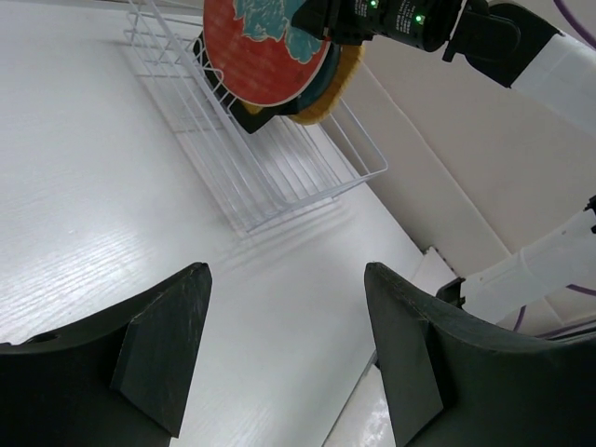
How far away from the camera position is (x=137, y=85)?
537 millimetres

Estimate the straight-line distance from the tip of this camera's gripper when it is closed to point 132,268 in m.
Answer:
0.31

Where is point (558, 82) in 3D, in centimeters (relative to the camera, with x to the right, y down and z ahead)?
(23.3, -13.2, 32.5)

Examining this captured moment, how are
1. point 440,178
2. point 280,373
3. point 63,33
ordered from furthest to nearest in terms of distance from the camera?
1. point 440,178
2. point 63,33
3. point 280,373

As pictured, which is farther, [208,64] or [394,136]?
[394,136]

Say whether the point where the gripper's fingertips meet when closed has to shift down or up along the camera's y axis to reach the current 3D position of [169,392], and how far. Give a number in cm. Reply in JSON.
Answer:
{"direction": "down", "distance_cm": 3.0}

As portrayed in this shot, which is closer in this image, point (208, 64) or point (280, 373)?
point (280, 373)

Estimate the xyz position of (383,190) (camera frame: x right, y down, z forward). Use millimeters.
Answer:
(194, -90, 855)

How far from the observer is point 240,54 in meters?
0.51

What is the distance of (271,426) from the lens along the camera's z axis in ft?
1.33

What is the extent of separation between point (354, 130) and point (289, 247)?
0.39 m

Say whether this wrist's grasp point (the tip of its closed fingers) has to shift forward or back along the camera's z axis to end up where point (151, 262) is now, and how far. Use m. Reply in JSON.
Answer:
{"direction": "forward", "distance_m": 0.265}

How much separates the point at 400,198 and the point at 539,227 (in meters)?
0.28

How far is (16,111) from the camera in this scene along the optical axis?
40.3 cm

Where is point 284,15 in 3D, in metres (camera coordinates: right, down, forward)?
(-0.021, -0.277, 0.469)

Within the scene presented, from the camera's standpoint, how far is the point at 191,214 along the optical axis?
48.3cm

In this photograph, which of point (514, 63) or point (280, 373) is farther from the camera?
point (280, 373)

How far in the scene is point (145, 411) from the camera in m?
0.09

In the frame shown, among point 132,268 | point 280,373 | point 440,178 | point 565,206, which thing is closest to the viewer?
point 132,268

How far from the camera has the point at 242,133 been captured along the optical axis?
2.081 feet

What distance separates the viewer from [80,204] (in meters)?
0.40

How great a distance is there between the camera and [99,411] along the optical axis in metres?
0.07

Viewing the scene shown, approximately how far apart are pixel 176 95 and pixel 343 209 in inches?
14.09

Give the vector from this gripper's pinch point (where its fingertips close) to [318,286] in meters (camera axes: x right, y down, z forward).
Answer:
(0.034, 0.073, 0.415)

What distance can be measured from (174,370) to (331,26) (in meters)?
0.40

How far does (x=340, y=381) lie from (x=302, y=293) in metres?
0.13

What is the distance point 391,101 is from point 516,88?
1.496 feet
